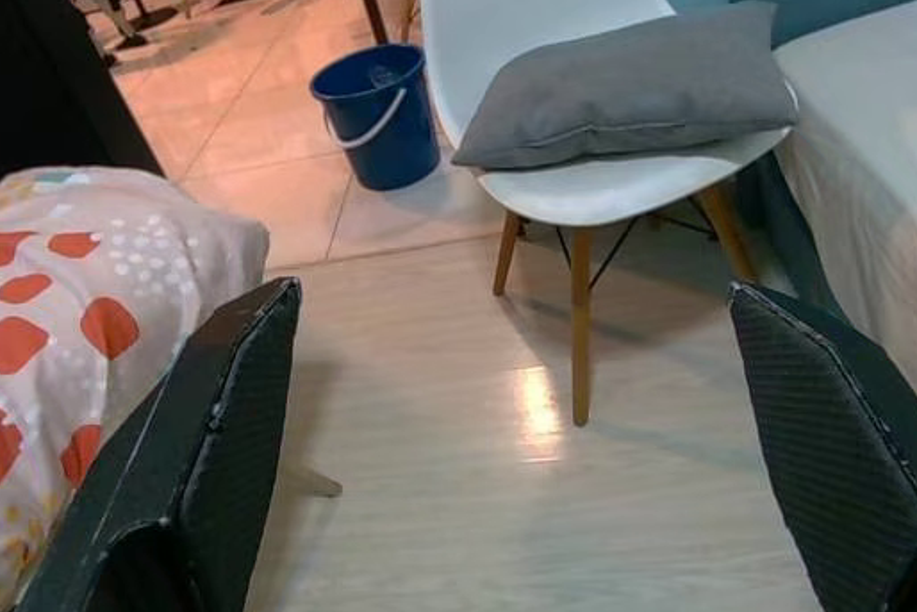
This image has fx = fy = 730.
What length does the pillow at (677,82) have?
(1) 36 centimeters (2) 67 centimeters
=> 1
The pillow at (677,82) or the fabric at (47,298), farther from camera?
(1) the pillow (2) the fabric
=> 1
Determine the distance from the chair seat at (612,190) to the pillow at (677,82).
(1) 25 centimeters (2) 44 centimeters (3) 14 centimeters (4) 77 centimeters
=> 3
